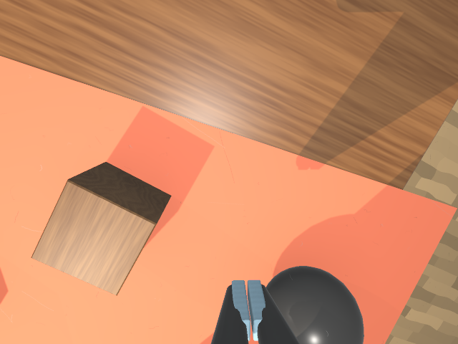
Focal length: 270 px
Query: How do the surface at column 345, row 167 and the ball at column 317, row 306 compare, which is closer to the camera?
Result: the ball at column 317, row 306
Query: Which is farther from the spot the photo was taken from, the surface at column 336, row 300 or the surface at column 202, row 307?
Result: the surface at column 202, row 307
Query: Quick one: depth of the block at column 101, row 226?
Result: 12.6 cm
